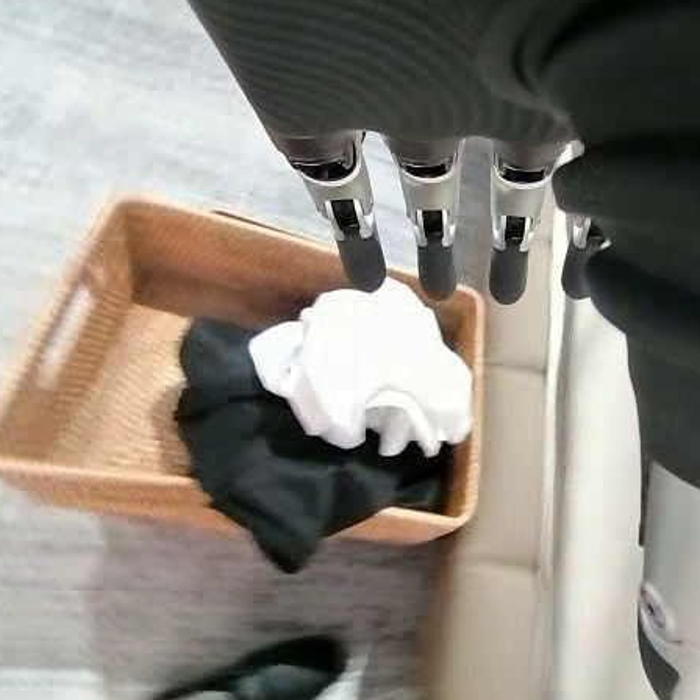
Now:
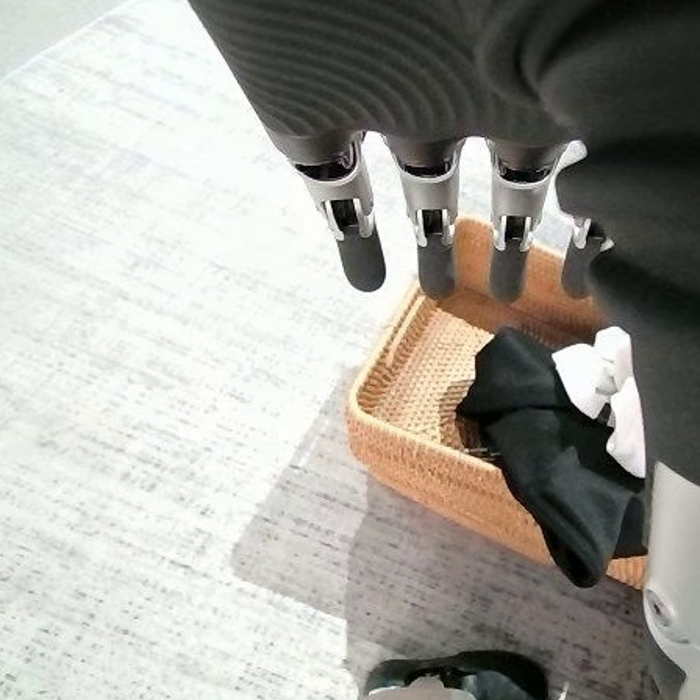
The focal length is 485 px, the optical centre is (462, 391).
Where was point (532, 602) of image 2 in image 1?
[318, 583]
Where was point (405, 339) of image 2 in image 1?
[79, 352]
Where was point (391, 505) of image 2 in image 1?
[135, 534]
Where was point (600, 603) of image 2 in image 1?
[390, 560]
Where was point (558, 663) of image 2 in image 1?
[352, 630]
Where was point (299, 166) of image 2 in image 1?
on the gripper
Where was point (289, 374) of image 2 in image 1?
out of view
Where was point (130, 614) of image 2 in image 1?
out of view
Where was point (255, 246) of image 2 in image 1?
out of view
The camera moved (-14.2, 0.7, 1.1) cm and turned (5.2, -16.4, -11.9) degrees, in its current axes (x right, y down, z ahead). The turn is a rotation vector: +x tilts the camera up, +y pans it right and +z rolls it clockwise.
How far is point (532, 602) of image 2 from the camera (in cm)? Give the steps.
Same point in image 1: (318, 583)
Lens distortion: small
Corrected for the turn = (318, 583) rotated by (-5.2, 16.4, 11.9) degrees = (417, 604)
Disparity in x = 417 − 532 = -115 px
Pixels from centre = 417 − 462 = -45 px
Depth = (focal length × move right − pixels from centre × move ahead) / disparity = (485 × (-14.2) − (-45) × 1.1) / (-115) = (-6887 − (-49.5)) / (-115) = -6837.5 / (-115) = 59.5 cm
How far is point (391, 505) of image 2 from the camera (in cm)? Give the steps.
Same point in image 1: (135, 534)
Lens distortion: small
Corrected for the turn = (135, 534) rotated by (-5.2, 16.4, 11.9) degrees = (280, 510)
Disparity in x = 280 − 391 = -111 px
Pixels from centre = 280 − 462 = -182 px
Depth = (focal length × move right − pixels from centre × move ahead) / disparity = (485 × (-14.2) − (-182) × 1.1) / (-111) = (-6887 − (-200.2)) / (-111) = -6686.8 / (-111) = 60.2 cm
